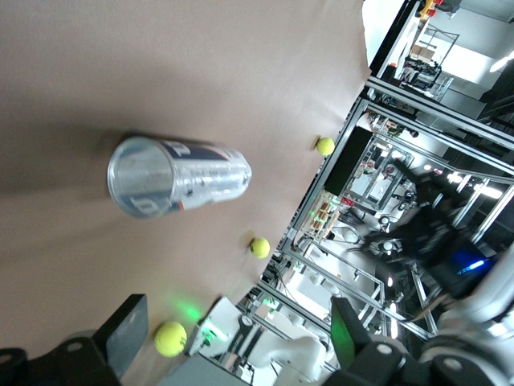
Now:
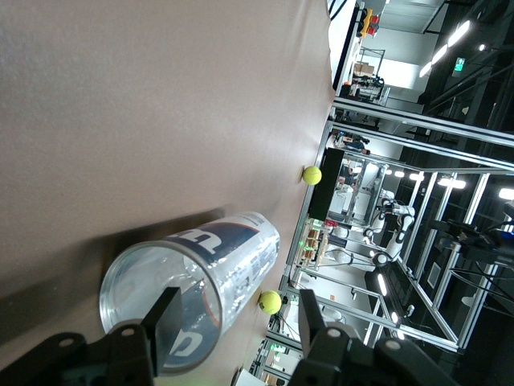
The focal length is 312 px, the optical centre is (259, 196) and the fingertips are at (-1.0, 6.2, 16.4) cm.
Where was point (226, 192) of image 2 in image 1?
[218, 131]
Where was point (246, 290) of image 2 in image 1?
[200, 187]
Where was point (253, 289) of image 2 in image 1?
[209, 195]
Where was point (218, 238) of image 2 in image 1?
[189, 150]
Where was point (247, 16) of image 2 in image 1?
out of view
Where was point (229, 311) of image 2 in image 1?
[179, 191]
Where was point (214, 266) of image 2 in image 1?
[176, 162]
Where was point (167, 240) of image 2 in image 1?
[155, 140]
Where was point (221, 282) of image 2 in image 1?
[178, 173]
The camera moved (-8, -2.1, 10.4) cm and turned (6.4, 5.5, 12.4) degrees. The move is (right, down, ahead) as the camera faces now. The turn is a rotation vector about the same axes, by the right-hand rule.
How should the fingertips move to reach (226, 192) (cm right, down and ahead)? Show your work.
Match in image 1: (218, 131)
Lens distortion: small
Corrected for the turn = (218, 131) rotated by (-6.4, -5.5, -12.4) degrees = (179, 179)
Disparity in x = 179 - 226 = -47 px
Pixels from centre = 179 - 259 = -80 px
Depth = (focal length × move right - pixels from centre × move ahead) / disparity = (312 × (-8) - (-80) × 10.4) / (-47) = (-2496 - (-832)) / (-47) = -1664 / (-47) = 35.4 cm
Right of the camera = (x - centre x) × depth / focal length = (226 - 259) × 35.4 / 312 = -3.7 cm
Down from the camera = (y - centre y) × depth / focal length = (192 - 196) × 35.4 / 312 = -0.5 cm
From the fingertips = (right, down, depth) - fingertips = (-3.7, -0.5, 35.4) - (-1.0, 6.2, 16.4) = (-2.7, -6.7, 19.0) cm
Between the fingers? no
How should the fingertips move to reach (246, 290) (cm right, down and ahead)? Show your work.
Match in image 1: (200, 187)
Lens distortion: small
Corrected for the turn = (200, 187) rotated by (-6.4, -5.5, -12.4) degrees = (171, 238)
Disparity in x = 171 - 246 = -75 px
Pixels from centre = 171 - 259 = -88 px
Depth = (focal length × move right - pixels from centre × move ahead) / disparity = (312 × (-8) - (-88) × 10.4) / (-75) = (-2496 - (-915.2)) / (-75) = -1580.8 / (-75) = 21.1 cm
Right of the camera = (x - centre x) × depth / focal length = (246 - 259) × 21.1 / 312 = -0.9 cm
Down from the camera = (y - centre y) × depth / focal length = (290 - 196) × 21.1 / 312 = 6.4 cm
From the fingertips = (right, down, depth) - fingertips = (-0.9, 6.4, 21.1) - (-1.0, 6.2, 16.4) = (0.1, 0.2, 4.7) cm
Between the fingers? no
